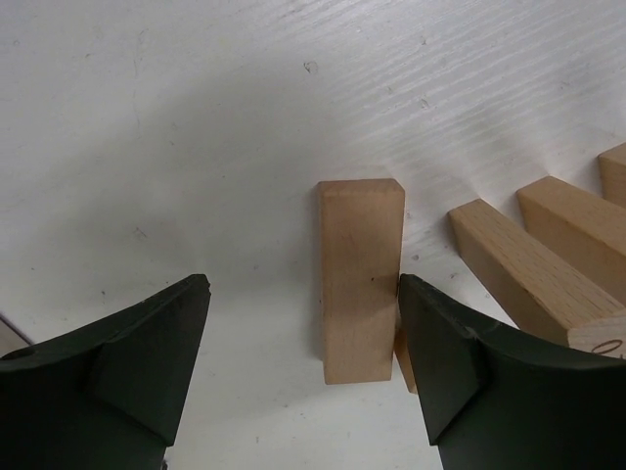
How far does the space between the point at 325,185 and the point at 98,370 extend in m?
0.092

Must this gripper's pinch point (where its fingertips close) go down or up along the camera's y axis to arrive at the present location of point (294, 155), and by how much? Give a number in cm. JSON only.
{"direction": "up", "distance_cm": 4.7}

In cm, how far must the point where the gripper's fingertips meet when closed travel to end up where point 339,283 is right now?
1.5

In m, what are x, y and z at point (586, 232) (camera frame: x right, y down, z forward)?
(0.082, -0.002, 0.115)

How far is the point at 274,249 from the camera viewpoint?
6.11 inches

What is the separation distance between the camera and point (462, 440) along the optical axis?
0.282 feet

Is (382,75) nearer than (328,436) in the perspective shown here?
Yes

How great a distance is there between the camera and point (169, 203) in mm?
145

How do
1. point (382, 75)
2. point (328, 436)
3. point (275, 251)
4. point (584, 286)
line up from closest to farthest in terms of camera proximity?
point (584, 286)
point (382, 75)
point (275, 251)
point (328, 436)

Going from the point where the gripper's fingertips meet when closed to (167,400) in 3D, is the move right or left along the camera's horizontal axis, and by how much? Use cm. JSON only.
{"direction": "left", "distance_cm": 3.7}

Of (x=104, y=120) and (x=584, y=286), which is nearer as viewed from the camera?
(x=584, y=286)

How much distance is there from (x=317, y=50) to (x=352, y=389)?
0.152 metres

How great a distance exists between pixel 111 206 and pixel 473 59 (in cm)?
14.0

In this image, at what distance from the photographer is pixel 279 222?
0.494ft

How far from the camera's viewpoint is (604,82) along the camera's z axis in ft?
0.442

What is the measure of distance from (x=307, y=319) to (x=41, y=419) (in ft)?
0.386

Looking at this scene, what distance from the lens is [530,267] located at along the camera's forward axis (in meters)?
0.107

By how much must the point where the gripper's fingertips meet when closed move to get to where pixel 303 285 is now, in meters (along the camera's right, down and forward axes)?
(0.001, 0.003, 0.014)

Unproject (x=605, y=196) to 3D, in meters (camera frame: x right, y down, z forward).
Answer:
(0.116, -0.018, 0.151)

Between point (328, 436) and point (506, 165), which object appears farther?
point (328, 436)

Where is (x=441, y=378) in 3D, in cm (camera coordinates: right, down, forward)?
(3.3, 3.6, 9.9)

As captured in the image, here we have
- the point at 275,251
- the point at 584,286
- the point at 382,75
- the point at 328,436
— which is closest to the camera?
the point at 584,286

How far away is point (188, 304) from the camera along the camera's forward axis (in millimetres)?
127

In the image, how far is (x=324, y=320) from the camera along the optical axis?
153 mm

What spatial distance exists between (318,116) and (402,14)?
42 mm

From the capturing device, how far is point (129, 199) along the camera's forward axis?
14.3 centimetres

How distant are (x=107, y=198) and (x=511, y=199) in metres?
0.156
